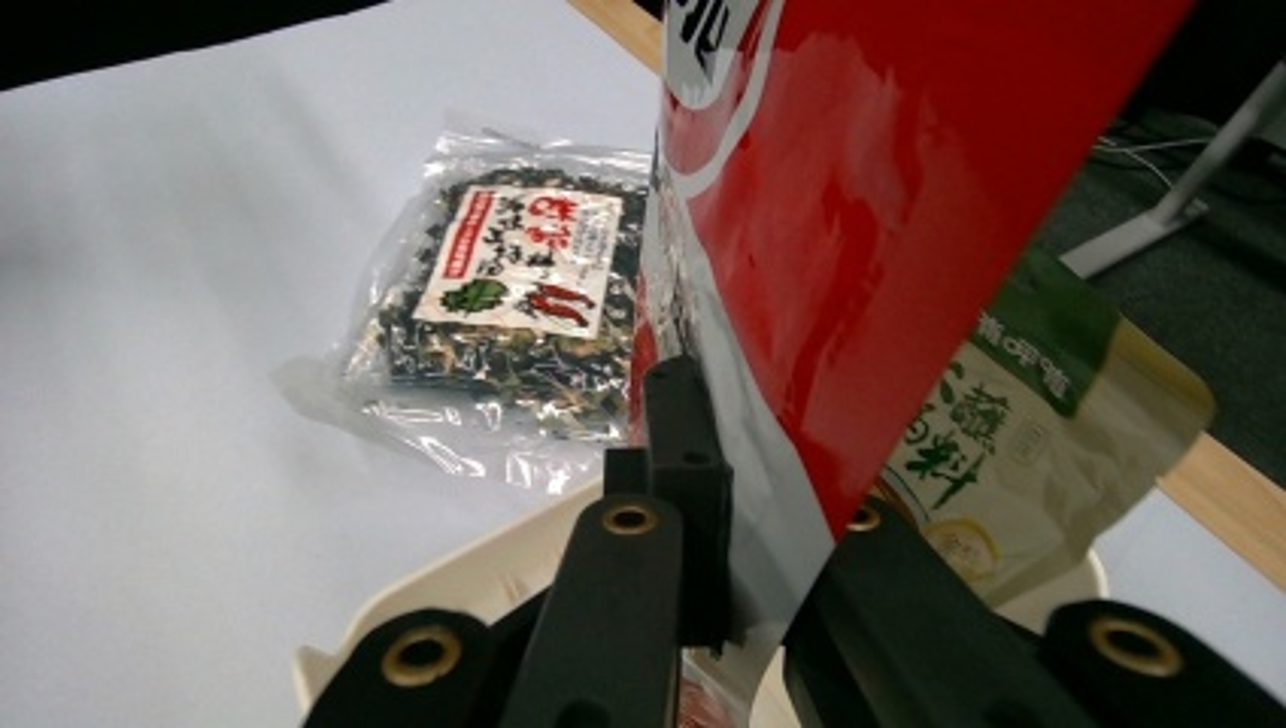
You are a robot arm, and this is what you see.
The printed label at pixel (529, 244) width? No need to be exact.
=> 10 cm
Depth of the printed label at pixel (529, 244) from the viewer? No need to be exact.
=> 39 cm
